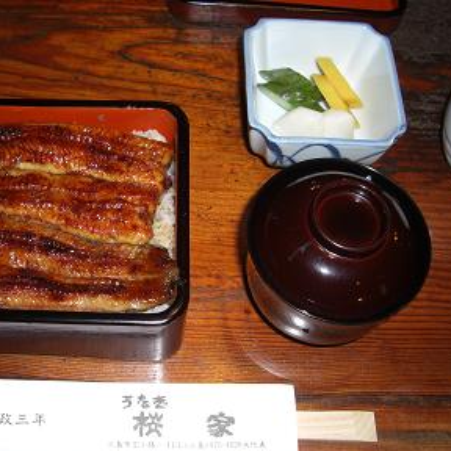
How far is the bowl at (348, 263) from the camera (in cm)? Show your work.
Opposite edges: (242, 246), (432, 246)
Physical size ≈ 10.2 cm
Apparent size = 432 - 242 = 190 px
Focal length ≈ 670 px
Distance = focal length · physical size / apparent size = 670 · 10.2 / 190 = 36.0 cm
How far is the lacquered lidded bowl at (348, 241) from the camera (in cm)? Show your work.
Opposite edges: (242, 246), (432, 246)
Physical size ≈ 10.2 cm
Apparent size = 432 - 242 = 190 px
Distance = focal length · physical size / apparent size = 670 · 10.2 / 190 = 36.0 cm
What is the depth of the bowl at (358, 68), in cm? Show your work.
Opposite edges: (245, 93), (401, 93)
Physical size ≈ 10.0 cm
Apparent size = 401 - 245 = 156 px
Distance = focal length · physical size / apparent size = 670 · 10.0 / 156 = 42.9 cm
